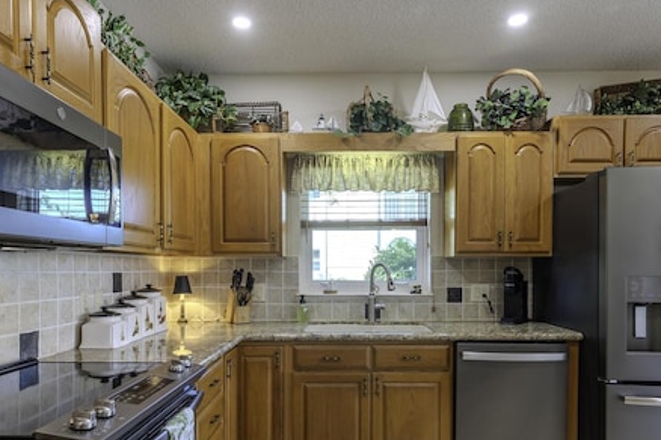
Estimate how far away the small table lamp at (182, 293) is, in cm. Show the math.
Opposite edges: (178, 274), (186, 322)
Real size ≈ 31.4 cm
Size in pixels = √((186 − 178)² + (322 − 274)²) = 49 px
Focal length ≈ 450 px
Depth = focal length × real size ÷ size in pixels = 450 × 31.4 ÷ 49 = 288.4 cm
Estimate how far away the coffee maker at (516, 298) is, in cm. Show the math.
Opposite edges: (516, 267), (514, 323)
Real size ≈ 37.4 cm
Size in pixels = √((516 − 514)² + (323 − 267)²) = 56 px
Depth = focal length × real size ÷ size in pixels = 450 × 37.4 ÷ 56 = 300.5 cm
